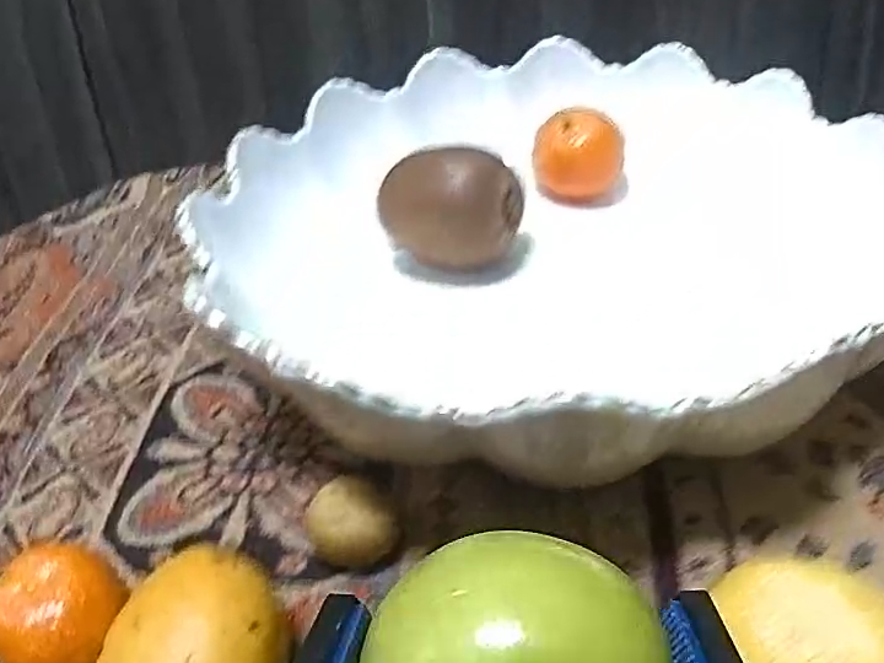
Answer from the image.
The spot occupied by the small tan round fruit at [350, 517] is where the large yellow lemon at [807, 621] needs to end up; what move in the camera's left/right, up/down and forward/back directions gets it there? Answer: 10.4 cm left, 1.2 cm up, 7.0 cm forward.
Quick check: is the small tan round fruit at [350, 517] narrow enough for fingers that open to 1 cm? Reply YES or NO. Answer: NO.
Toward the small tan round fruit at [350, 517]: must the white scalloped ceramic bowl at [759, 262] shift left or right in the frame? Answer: Left.
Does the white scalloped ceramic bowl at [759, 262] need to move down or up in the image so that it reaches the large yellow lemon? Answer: Down.
